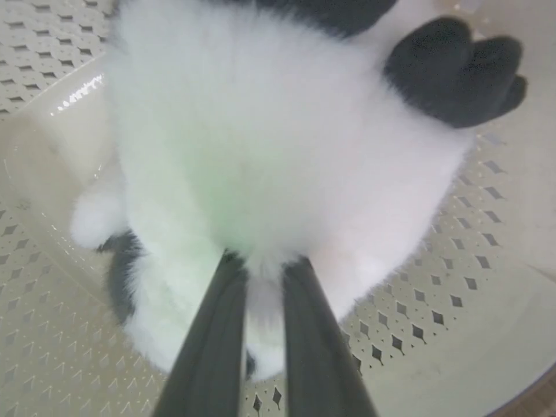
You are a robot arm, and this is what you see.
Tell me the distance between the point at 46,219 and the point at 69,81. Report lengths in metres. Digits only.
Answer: 0.105
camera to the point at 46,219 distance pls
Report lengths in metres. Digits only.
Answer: 0.210
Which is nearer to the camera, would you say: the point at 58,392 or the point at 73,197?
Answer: point at 58,392
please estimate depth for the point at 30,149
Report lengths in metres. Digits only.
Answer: 0.195
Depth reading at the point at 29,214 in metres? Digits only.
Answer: 0.200
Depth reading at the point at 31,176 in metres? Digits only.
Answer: 0.201
